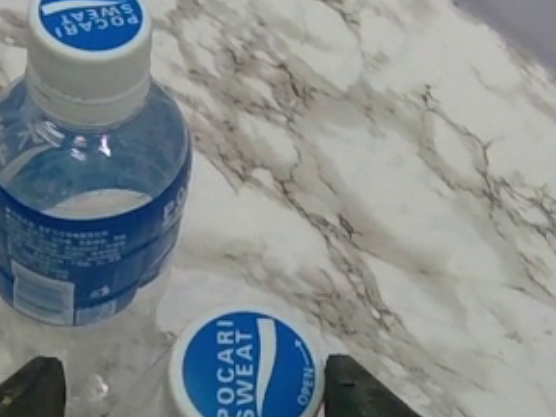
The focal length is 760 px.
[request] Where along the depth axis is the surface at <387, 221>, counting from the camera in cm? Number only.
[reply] 42.6
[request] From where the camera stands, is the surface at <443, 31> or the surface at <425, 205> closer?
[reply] surface at <425, 205>
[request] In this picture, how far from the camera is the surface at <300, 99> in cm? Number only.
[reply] 46.3
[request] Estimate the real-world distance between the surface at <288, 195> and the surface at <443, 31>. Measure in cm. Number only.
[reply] 17.9
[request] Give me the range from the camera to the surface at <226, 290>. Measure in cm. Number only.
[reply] 38.2
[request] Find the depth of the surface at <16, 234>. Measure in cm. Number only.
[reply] 21.0
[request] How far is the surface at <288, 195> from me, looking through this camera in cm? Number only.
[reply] 42.2
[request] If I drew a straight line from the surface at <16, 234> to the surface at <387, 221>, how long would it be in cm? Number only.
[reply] 25.4
